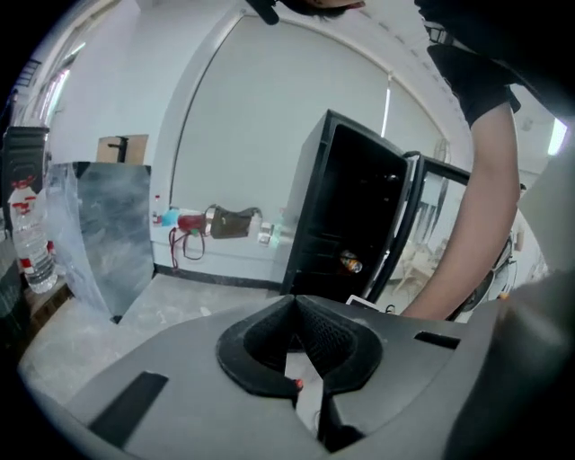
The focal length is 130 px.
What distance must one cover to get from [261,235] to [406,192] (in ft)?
3.144

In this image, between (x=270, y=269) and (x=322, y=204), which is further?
(x=270, y=269)

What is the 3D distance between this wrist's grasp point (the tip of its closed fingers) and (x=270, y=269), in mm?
974

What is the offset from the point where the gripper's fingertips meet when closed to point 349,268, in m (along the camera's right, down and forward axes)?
(0.250, 0.119, 0.454)

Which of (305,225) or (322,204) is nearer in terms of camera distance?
(305,225)

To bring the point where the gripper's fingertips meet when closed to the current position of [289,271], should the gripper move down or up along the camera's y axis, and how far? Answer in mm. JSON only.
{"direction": "down", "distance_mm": 88}

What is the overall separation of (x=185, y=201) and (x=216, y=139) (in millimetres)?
546

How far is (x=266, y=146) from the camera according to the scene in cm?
93.5

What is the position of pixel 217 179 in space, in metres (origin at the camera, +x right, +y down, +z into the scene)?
(-0.562, -0.387, 0.939)

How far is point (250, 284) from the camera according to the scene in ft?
3.388

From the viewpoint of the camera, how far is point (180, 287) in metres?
0.788

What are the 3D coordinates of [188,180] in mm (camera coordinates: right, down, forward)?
(-808, -389, 888)

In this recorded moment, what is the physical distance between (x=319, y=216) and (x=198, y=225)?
0.798m

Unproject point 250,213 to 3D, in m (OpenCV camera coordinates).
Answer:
(-0.313, -0.124, 1.016)

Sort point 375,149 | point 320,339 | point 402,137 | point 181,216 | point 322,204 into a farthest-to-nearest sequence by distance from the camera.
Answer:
1. point 402,137
2. point 181,216
3. point 322,204
4. point 375,149
5. point 320,339

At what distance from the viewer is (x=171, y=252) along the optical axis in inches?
31.08

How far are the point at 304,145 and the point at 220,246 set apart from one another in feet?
2.692

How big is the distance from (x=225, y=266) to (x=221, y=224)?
321 mm

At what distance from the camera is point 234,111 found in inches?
31.29

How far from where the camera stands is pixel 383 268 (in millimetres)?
498

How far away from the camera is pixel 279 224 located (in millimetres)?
1132

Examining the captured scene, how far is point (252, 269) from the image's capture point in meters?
1.002

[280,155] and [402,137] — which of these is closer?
[280,155]

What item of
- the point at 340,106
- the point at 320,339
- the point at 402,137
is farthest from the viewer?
the point at 402,137

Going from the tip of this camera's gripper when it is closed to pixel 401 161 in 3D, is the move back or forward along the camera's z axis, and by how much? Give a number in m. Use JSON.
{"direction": "forward", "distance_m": 0.280}

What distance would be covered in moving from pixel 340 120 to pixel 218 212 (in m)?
0.846

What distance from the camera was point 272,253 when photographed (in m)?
1.004
